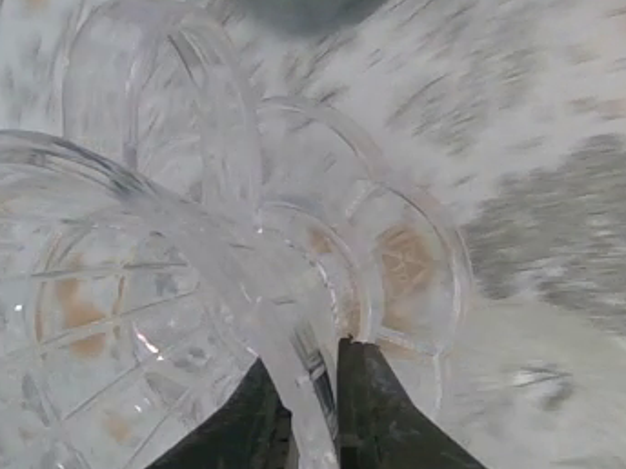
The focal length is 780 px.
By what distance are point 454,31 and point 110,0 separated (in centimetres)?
19.4

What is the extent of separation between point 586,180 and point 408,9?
11.4cm

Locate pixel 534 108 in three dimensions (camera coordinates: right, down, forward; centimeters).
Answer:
(9.8, -5.6, 34.4)

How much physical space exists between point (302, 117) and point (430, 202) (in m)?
0.08

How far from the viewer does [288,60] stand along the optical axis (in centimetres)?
39.3

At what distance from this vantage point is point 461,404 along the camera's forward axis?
36.3 cm

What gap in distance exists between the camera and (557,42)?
1.112 feet

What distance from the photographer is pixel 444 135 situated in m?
0.36

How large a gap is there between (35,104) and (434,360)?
27.2 centimetres

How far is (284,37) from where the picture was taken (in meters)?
0.39

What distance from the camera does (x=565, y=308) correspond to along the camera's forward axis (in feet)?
1.12

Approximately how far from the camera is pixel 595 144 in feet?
1.10

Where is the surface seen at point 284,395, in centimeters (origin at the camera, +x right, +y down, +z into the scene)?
(-0.4, 2.3, 10.9)

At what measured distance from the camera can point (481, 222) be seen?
14.01 inches

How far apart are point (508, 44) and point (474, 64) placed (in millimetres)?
17

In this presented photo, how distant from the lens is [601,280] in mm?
335

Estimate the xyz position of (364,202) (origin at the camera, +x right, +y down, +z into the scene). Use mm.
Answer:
(25, -15, 373)
